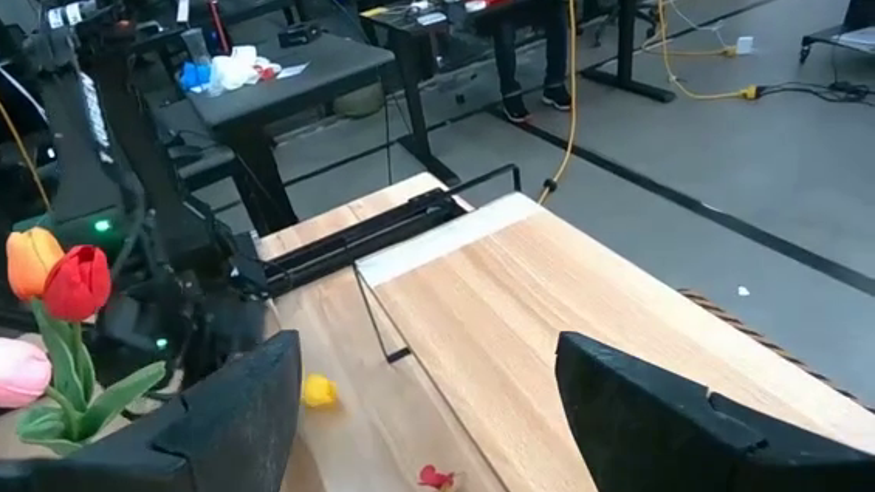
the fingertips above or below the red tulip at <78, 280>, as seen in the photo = below
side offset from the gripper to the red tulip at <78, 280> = 7.2 in left
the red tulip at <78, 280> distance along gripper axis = 6.2 in
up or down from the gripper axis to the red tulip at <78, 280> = down
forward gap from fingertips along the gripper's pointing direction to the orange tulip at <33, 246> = 7.4 in
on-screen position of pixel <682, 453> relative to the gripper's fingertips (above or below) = below
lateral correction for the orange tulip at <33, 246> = left
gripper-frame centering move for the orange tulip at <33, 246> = 8.9 in left, then 1.6 in down
